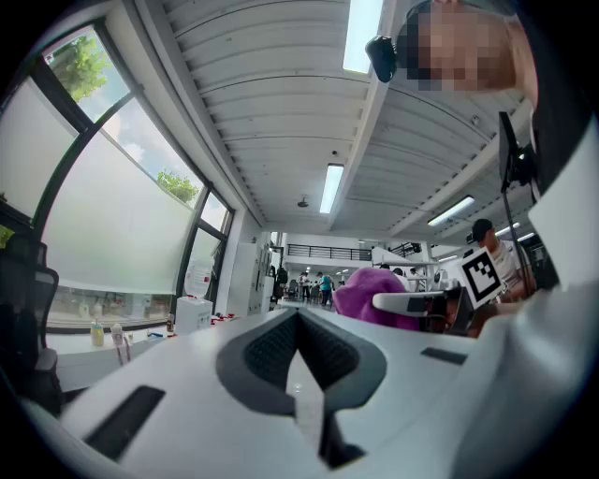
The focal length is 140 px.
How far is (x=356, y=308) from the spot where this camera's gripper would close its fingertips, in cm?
15.6

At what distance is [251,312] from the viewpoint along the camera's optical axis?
7.908 ft

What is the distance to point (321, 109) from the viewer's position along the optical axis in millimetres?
1186

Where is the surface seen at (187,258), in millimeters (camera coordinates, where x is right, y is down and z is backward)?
(-1533, 271, -1690)

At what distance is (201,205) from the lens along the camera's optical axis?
1891mm

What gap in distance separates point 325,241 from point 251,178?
3289mm

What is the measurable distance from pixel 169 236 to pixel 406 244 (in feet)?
19.402

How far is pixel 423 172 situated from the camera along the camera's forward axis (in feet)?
5.585

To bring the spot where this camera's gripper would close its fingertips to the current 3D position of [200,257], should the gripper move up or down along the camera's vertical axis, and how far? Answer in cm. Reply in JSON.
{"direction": "down", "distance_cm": 14.1}

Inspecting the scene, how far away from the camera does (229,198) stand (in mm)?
2515

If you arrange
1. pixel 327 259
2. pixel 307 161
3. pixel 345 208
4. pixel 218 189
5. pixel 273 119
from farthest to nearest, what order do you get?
pixel 327 259, pixel 345 208, pixel 218 189, pixel 307 161, pixel 273 119

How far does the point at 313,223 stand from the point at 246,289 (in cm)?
249.1

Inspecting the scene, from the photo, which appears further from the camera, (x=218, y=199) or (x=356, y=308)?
(x=218, y=199)

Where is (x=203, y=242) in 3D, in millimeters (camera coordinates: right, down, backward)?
(-1585, 58, -2149)

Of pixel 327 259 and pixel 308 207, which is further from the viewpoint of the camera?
pixel 327 259

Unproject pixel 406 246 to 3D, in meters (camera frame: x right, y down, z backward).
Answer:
(3.675, 0.241, -4.079)

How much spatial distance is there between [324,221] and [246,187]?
85.13 inches

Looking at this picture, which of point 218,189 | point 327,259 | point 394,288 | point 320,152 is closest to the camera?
point 394,288

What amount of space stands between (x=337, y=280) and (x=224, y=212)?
4.177 m

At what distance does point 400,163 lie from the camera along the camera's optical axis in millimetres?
1680

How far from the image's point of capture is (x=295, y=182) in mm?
2424

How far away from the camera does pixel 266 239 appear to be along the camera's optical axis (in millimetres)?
4514

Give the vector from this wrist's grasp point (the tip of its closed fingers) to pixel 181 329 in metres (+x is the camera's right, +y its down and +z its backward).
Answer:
(-1.183, 0.865, -0.938)

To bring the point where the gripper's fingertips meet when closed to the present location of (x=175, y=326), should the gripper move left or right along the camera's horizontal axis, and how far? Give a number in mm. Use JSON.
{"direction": "left", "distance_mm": 1267}

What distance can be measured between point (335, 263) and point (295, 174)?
320.8cm

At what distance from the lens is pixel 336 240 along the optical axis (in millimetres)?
4798

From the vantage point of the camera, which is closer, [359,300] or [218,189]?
[359,300]
